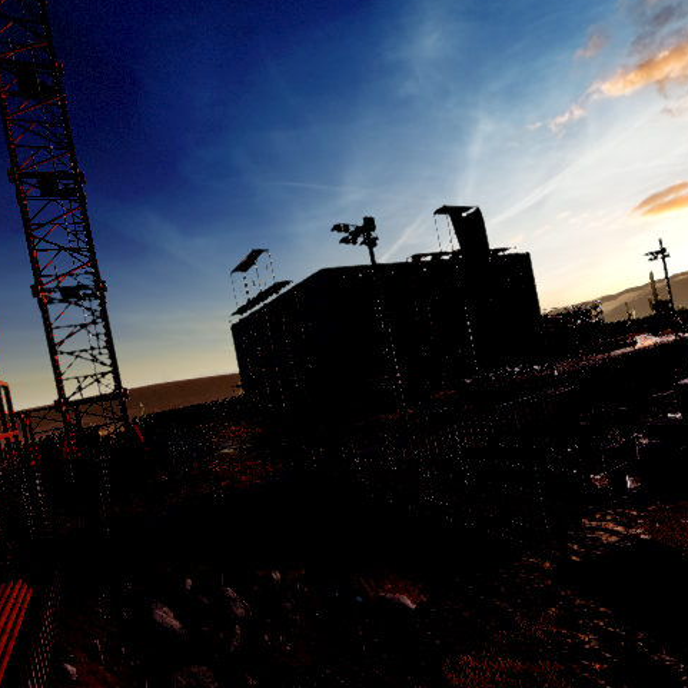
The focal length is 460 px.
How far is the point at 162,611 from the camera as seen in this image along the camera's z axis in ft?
44.7

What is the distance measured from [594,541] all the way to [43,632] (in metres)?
12.3

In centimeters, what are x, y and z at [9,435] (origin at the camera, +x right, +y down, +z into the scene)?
(-2474, 693, 3396)

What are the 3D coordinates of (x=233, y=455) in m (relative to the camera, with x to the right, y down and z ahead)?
(-6.67, 6.91, 27.62)

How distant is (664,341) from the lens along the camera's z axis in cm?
4852

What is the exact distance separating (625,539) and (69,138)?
83.5 ft

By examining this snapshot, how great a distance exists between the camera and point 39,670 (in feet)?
30.8

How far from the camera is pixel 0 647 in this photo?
25.7ft

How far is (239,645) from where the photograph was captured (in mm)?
12985

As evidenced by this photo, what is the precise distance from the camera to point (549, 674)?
542 cm

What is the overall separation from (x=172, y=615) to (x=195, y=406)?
44.1 m

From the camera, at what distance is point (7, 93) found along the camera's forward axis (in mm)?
22645

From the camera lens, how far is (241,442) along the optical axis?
33.0 meters

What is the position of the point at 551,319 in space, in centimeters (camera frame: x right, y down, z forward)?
(2625, -281, 5760)

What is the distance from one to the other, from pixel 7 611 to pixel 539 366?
1067 inches

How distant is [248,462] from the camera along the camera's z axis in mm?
23036
